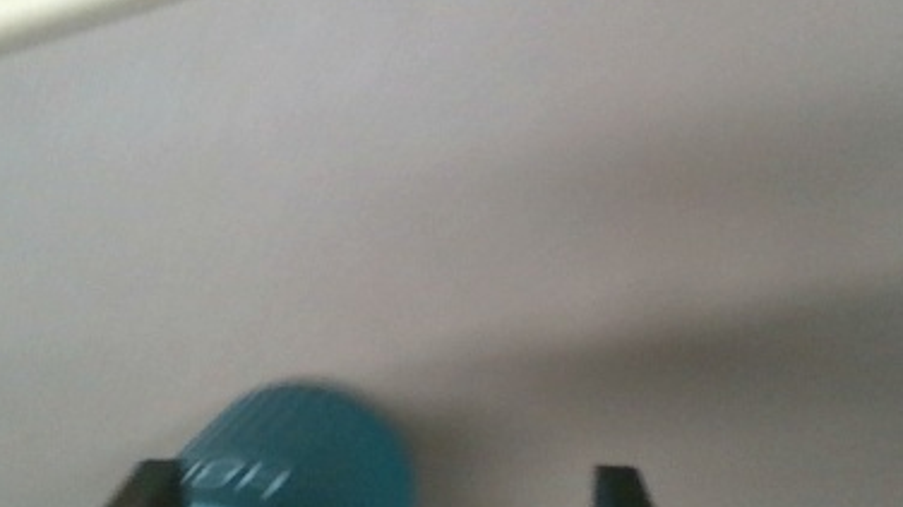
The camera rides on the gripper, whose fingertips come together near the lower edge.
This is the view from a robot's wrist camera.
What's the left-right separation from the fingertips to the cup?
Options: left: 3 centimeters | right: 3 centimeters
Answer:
left: 3 centimeters
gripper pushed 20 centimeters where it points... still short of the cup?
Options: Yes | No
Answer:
No
